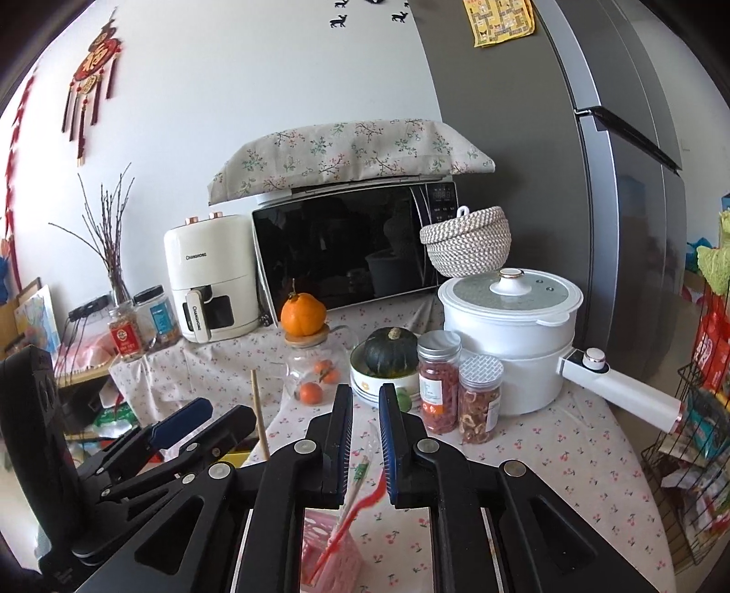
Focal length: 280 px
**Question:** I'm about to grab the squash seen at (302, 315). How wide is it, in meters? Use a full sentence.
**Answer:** The estimated width of the squash seen at (302, 315) is 0.075 m.

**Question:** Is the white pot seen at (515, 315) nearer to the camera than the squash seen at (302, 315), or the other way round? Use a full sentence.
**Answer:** Out of the squash seen at (302, 315) and the white pot seen at (515, 315), closest to the camera is the white pot.

